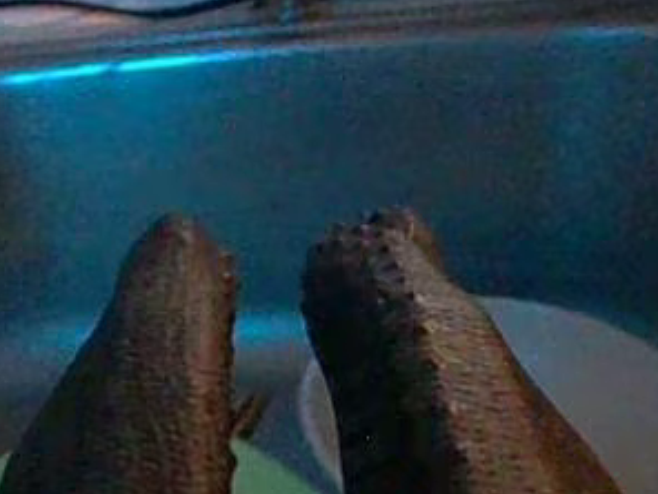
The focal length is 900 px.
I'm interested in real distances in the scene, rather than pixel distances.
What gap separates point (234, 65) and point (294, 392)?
0.534 ft

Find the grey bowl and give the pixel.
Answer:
[619, 419]

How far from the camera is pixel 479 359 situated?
74mm

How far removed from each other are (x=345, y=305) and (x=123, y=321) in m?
0.02

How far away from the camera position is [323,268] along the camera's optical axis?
0.10 metres

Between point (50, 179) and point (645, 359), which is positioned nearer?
point (645, 359)

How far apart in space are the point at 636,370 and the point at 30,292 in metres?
0.29

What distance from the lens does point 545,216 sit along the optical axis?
17.83 inches

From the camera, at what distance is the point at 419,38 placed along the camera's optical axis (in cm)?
43.7

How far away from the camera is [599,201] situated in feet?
1.45

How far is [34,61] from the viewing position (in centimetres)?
44.0

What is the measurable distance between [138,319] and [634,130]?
386mm

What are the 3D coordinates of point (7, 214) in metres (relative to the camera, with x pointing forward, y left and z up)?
(0.451, 0.167, 0.016)

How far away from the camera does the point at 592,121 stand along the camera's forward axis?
0.43 m

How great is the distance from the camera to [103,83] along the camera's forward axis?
440 millimetres

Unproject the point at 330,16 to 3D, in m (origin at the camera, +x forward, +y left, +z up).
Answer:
(0.454, 0.000, 0.117)
